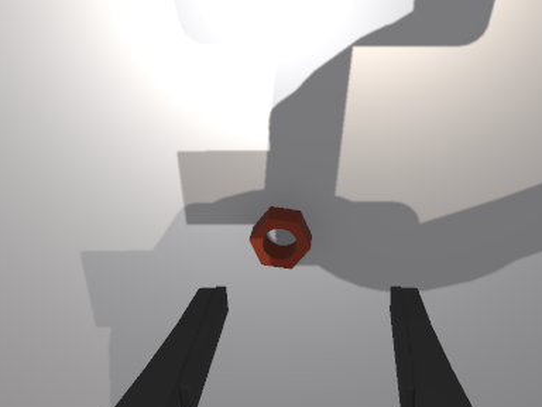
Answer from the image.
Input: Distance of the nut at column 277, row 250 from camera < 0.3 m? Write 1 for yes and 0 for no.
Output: 1
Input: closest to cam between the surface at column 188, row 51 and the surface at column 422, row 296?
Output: The surface at column 188, row 51
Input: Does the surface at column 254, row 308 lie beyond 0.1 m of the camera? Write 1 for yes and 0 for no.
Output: 1
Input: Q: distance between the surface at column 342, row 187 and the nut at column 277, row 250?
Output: 0.028 m
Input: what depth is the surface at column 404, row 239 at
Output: 0.180 m
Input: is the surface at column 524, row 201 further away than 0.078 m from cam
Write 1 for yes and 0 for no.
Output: 1
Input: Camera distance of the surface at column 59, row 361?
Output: 0.217 m
